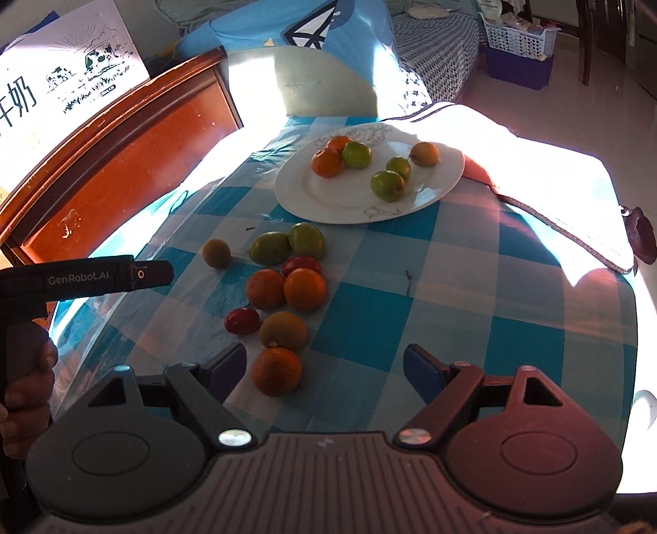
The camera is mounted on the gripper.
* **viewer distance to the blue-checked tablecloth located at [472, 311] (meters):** 0.188
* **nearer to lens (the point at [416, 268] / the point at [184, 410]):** point at [184, 410]
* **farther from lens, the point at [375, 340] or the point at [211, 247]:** point at [211, 247]
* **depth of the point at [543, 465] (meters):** 0.039
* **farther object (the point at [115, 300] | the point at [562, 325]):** point at [115, 300]
